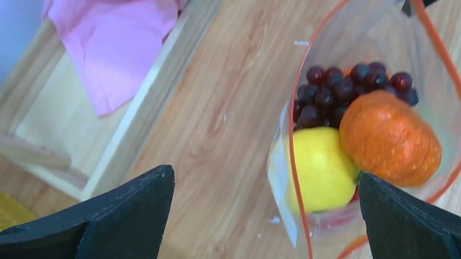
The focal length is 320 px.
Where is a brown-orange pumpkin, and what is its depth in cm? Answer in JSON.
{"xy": [390, 143], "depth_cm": 21.9}
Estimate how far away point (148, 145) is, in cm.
46.8
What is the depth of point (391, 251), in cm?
10.8
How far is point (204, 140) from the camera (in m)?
0.454
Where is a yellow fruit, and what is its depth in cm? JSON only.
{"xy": [327, 173], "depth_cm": 24.4}
